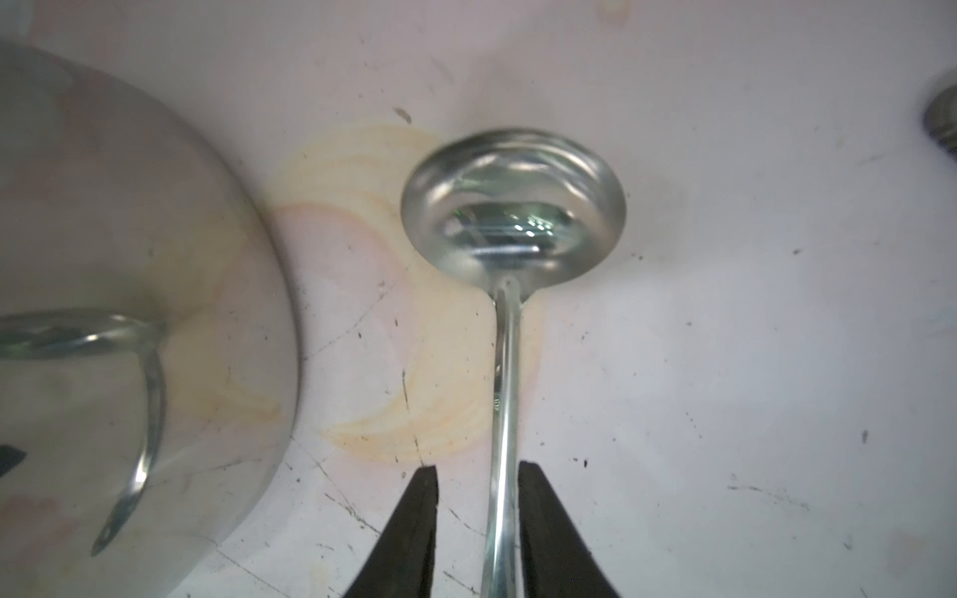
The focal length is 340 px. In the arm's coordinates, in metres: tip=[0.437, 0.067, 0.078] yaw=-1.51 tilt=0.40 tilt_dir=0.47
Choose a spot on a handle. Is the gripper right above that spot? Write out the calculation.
Handle: at (503, 489)
Where the gripper would land: (497, 397)
Error right in the picture ≈ 0.002 m
Error up in the picture ≈ -0.043 m
Picture right, in the arm's axes = (cos(yaw), sin(yaw)) = (cos(-1.51), sin(-1.51)) = (0.061, -0.998)
Picture up, in the arm's axes = (-sin(yaw), cos(yaw)) = (0.998, 0.061)
Move = error right × picture right + error up × picture up = 0.002 × (0.061, -0.998) + (-0.043) × (0.998, 0.061) = (-0.043, -0.005) m
New position = tip + move = (0.437, 0.067) + (-0.043, -0.005) = (0.394, 0.062) m
Length of the move = √((-0.043)² + (-0.005)²) = 0.043 m
Lined up (within 0.02 m)? 0.043 ≥ 0.02, so no
